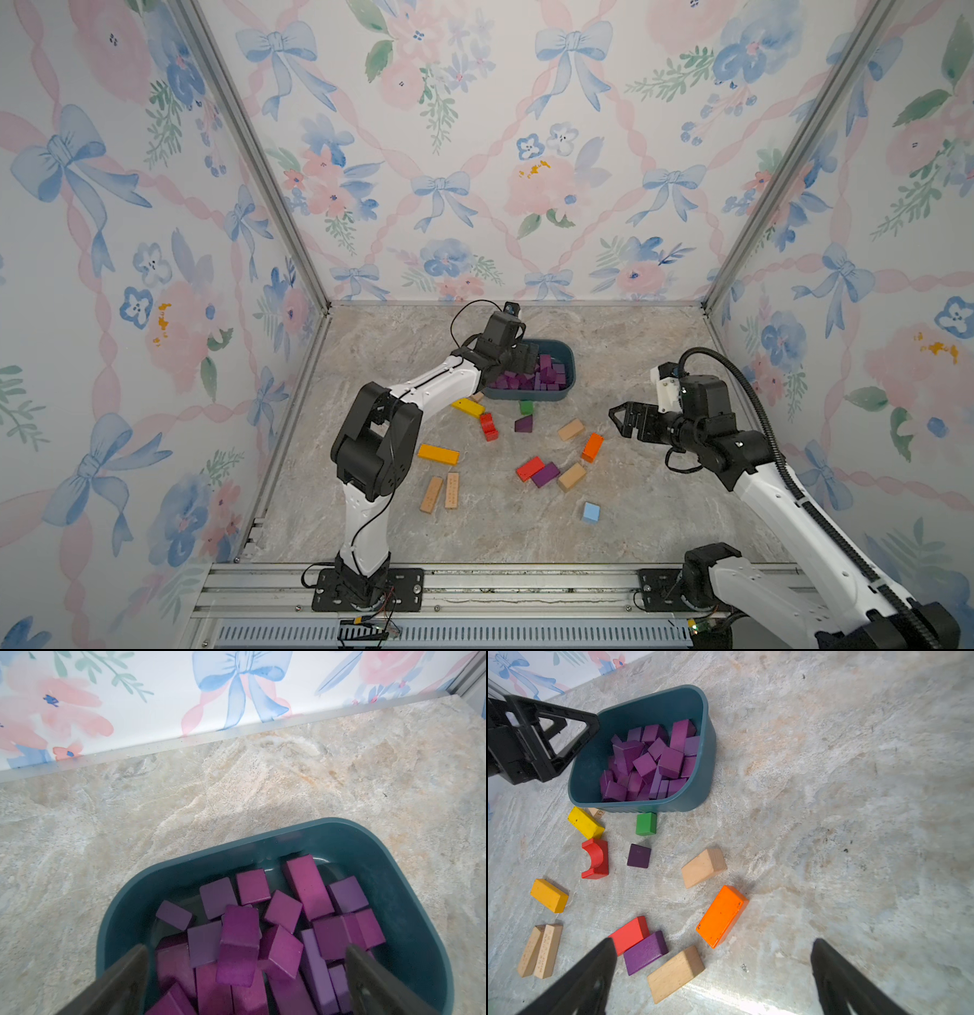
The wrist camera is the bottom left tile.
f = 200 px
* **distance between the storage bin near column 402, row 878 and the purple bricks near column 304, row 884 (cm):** 8
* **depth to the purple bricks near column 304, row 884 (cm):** 20
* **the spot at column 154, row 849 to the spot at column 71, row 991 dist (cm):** 13
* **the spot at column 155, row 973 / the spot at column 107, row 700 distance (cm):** 30
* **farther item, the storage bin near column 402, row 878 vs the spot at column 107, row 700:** spot at column 107, row 700
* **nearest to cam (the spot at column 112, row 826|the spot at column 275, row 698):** spot at column 112, row 826
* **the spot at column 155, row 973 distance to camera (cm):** 18
